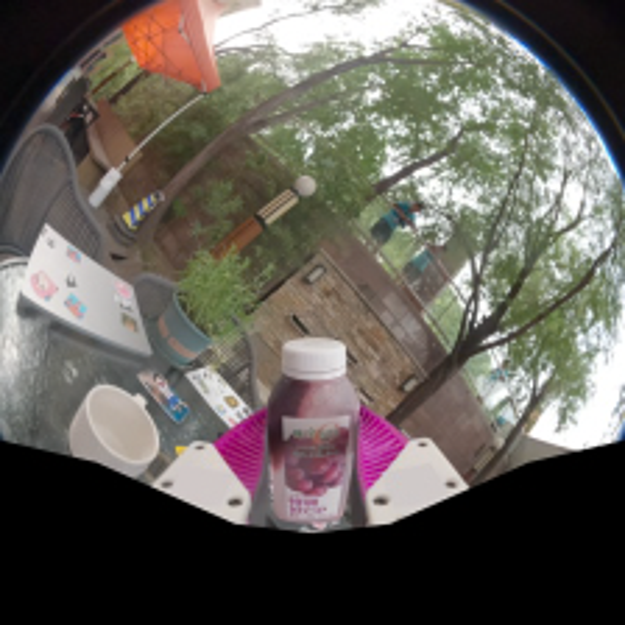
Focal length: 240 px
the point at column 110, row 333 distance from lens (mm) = 310
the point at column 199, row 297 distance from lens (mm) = 480
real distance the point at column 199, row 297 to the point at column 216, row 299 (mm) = 38
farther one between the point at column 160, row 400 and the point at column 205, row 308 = point at column 205, row 308
